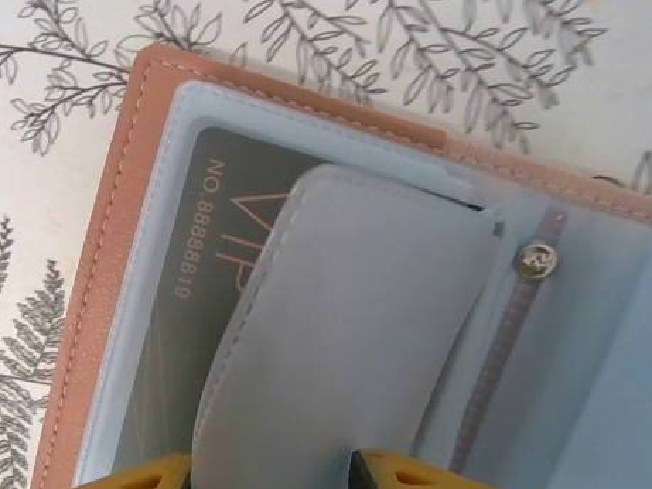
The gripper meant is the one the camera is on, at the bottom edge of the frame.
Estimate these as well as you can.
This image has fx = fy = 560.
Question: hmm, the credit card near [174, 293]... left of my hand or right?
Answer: left

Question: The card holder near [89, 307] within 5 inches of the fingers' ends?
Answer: yes

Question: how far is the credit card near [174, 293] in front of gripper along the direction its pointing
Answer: 0.8 inches

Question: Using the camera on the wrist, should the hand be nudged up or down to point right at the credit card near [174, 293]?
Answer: up

